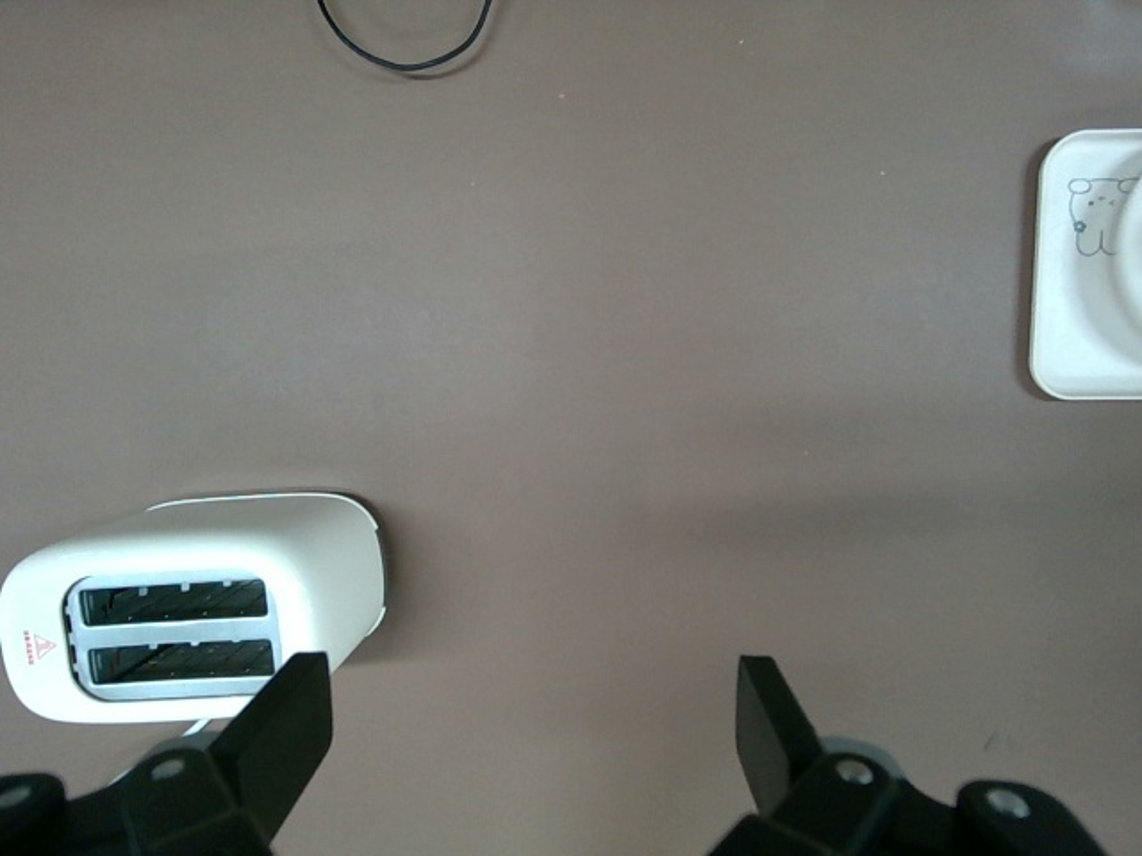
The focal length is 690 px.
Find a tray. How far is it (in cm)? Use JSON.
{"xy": [1078, 268], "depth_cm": 57.4}
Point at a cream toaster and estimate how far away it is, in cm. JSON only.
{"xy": [197, 609], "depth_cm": 49.4}
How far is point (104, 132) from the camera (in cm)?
59.5
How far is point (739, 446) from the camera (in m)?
0.604
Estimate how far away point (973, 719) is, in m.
0.618
